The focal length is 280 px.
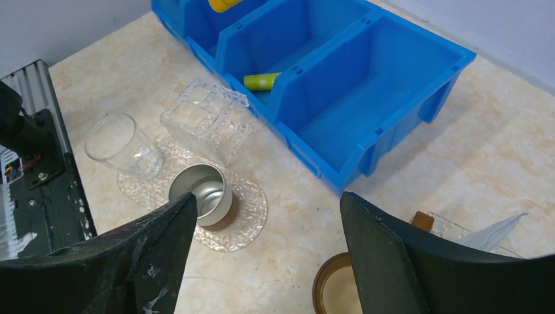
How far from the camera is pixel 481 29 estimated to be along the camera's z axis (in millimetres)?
503

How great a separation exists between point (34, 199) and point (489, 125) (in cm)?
76.5

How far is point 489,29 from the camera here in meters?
0.491

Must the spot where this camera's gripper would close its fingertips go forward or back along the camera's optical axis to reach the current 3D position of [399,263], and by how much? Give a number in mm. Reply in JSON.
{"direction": "back", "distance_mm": 67}

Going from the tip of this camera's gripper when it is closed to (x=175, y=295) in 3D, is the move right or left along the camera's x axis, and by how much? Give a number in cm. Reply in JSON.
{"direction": "left", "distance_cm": 3.8}

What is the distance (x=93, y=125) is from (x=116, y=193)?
187 mm

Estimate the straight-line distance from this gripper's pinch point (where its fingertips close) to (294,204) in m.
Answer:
0.275

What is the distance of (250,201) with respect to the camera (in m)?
0.430

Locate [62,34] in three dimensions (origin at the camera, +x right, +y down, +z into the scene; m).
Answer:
(-0.553, -0.318, 0.718)

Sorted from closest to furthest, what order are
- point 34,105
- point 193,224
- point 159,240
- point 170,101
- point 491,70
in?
point 159,240, point 193,224, point 491,70, point 170,101, point 34,105

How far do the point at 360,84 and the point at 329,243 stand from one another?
283mm

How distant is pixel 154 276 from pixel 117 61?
0.716 m

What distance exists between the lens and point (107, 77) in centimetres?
64.3

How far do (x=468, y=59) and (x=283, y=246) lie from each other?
34.1 centimetres

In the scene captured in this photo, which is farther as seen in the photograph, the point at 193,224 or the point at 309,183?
the point at 309,183

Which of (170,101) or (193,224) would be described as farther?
(170,101)

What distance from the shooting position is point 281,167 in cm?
45.2

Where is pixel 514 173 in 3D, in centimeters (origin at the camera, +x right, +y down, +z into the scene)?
(32.6, 2.0, 38.5)

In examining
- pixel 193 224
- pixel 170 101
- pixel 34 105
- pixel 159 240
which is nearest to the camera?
pixel 159 240

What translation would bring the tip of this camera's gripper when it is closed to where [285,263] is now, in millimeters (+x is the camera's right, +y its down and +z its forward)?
(15, 120, 231)

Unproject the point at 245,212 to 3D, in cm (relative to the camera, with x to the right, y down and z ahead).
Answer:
(-4.9, 8.0, 42.3)

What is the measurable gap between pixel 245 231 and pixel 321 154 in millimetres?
166

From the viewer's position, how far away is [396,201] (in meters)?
0.394

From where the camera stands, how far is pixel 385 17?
416 mm

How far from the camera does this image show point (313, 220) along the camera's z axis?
40.1 cm

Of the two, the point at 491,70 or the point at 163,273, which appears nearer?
the point at 163,273

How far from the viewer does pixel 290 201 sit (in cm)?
42.1
